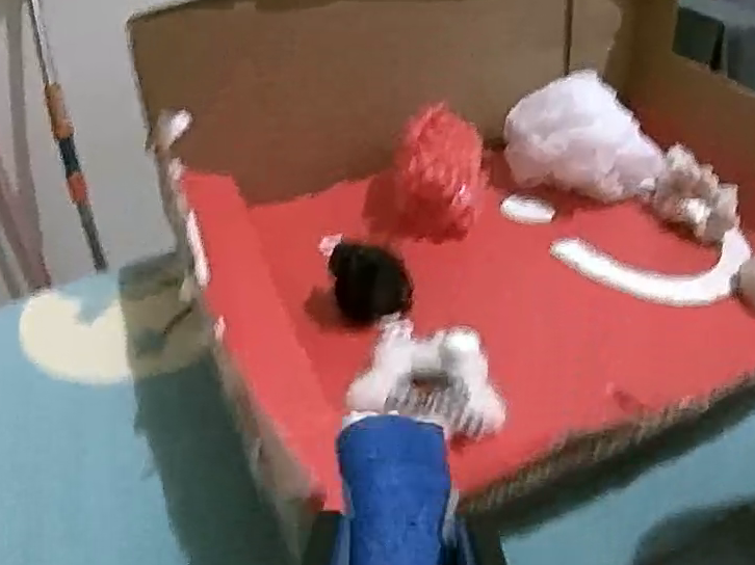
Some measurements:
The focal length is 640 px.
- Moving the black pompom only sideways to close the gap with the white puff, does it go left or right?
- right
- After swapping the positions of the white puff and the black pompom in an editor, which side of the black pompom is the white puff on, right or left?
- left
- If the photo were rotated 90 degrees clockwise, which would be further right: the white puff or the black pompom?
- the white puff
